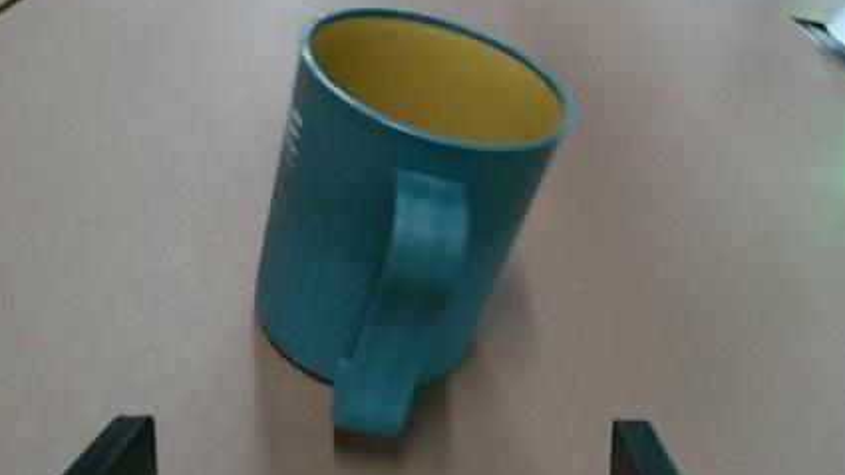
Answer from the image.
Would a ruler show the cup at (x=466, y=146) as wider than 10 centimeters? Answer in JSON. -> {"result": false}
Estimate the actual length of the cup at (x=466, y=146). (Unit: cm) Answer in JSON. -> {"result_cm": 11.7}
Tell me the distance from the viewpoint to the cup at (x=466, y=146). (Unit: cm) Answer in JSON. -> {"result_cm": 18.4}
